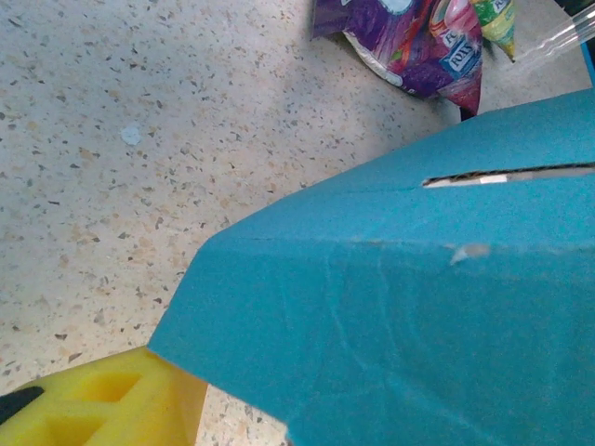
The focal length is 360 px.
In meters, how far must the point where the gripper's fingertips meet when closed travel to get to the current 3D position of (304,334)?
0.04

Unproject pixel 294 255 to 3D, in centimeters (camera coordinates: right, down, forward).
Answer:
(-0.1, 0.6, 6.4)

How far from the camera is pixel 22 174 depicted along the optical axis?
0.389ft

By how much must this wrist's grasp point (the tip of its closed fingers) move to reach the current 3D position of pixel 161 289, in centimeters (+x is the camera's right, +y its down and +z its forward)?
(-5.1, -1.0, 4.0)

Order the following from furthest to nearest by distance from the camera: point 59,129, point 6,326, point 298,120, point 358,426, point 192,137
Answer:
point 298,120 → point 192,137 → point 59,129 → point 6,326 → point 358,426

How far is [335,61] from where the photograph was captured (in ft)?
0.74

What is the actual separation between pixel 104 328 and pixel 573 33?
772mm

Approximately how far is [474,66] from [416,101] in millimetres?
46

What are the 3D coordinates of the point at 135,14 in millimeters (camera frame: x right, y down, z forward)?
(-71, -91, 157)

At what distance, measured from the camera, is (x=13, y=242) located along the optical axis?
11.2 cm

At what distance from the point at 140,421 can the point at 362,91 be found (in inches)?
8.63

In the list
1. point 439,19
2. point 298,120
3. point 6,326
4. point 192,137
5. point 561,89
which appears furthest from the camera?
point 561,89

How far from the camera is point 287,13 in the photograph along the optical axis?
0.695 ft

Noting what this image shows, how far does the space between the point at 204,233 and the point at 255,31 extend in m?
0.12

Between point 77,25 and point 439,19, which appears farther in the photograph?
point 439,19

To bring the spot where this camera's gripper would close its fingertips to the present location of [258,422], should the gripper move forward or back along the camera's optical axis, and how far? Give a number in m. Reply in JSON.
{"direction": "forward", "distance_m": 0.047}

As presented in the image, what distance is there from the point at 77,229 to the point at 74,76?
60mm

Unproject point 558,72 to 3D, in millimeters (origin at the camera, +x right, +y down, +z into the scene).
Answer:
(349, -200, 480)

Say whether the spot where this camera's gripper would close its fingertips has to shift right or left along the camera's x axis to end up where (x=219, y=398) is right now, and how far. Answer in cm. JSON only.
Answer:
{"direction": "left", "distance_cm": 3.0}

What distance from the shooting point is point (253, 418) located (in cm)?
13.9

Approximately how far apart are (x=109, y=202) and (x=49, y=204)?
0.02m

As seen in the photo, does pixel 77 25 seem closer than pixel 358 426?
No

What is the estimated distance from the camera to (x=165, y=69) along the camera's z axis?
6.22 inches

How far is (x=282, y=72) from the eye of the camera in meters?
0.20

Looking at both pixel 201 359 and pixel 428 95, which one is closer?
pixel 201 359

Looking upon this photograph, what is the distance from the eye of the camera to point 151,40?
6.21 inches

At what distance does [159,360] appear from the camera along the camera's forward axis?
0.246 feet
